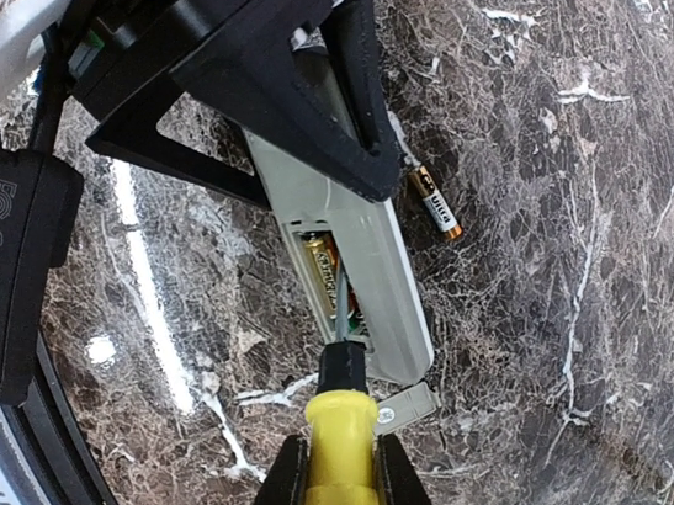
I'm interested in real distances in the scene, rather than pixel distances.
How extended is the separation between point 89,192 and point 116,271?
0.05 meters

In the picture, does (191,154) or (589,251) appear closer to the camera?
(191,154)

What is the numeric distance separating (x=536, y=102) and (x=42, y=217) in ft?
0.84

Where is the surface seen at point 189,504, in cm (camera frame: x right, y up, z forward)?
(-9.9, -16.9, 23.7)

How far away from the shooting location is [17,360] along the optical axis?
0.06 m

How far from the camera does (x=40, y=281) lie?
0.222 feet

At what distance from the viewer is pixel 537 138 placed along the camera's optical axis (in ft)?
0.77

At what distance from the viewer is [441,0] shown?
0.697ft

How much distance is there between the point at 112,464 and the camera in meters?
0.23

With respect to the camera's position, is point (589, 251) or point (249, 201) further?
point (589, 251)

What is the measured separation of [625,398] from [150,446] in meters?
0.36

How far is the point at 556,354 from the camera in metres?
0.26

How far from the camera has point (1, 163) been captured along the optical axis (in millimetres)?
62

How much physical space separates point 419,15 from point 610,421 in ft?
1.11

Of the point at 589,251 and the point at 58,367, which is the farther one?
the point at 589,251

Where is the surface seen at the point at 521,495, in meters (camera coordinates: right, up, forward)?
(0.146, -0.195, 0.277)

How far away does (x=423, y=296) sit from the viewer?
23.7 cm

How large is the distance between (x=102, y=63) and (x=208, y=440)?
21.9 cm

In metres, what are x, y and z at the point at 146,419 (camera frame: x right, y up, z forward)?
(-0.115, -0.101, 0.224)

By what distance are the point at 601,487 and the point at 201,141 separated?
1.397 ft

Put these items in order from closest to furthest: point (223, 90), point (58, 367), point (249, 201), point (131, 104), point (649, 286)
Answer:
point (223, 90), point (131, 104), point (249, 201), point (58, 367), point (649, 286)

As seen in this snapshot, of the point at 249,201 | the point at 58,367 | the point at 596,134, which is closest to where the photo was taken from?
the point at 249,201

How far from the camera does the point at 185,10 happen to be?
0.201 feet
